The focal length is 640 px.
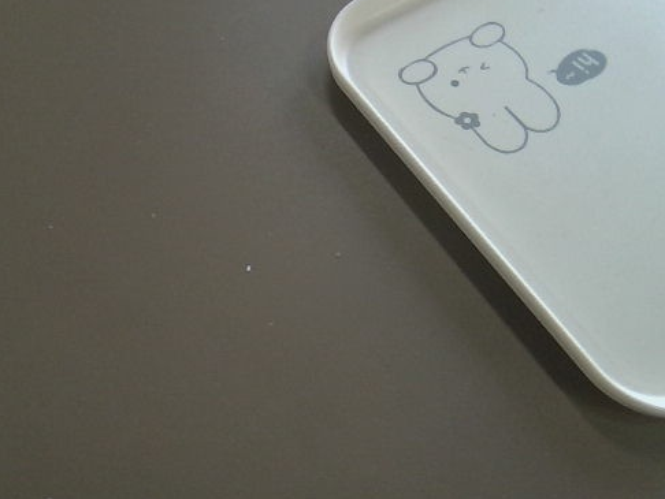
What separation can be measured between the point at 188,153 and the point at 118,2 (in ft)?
0.31

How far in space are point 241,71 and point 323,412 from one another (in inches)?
6.18

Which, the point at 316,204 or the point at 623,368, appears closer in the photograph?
the point at 623,368

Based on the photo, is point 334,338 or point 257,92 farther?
point 257,92

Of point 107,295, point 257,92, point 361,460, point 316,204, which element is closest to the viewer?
point 361,460

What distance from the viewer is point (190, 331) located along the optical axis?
23.4 centimetres

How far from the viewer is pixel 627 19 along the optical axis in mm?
311

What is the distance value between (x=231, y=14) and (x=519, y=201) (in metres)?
0.16

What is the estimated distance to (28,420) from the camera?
0.713 feet

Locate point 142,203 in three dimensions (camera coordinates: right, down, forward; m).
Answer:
(-0.077, -0.019, 0.257)

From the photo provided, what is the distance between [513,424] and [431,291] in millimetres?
56

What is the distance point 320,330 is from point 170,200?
0.270ft

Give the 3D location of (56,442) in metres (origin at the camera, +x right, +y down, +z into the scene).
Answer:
(-0.095, 0.066, 0.215)

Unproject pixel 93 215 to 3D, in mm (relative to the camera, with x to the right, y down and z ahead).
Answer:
(-96, -14, 253)

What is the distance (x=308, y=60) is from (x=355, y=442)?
0.560ft

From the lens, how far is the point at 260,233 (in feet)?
0.83

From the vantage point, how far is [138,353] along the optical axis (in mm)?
230

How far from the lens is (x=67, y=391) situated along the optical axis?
0.730 feet

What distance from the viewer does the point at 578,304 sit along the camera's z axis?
0.24 m

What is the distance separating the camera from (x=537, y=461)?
0.720 ft

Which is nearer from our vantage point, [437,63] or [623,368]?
[623,368]

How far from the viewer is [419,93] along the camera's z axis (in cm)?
28.6

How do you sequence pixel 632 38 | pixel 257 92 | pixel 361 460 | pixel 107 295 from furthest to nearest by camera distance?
pixel 632 38 > pixel 257 92 > pixel 107 295 > pixel 361 460
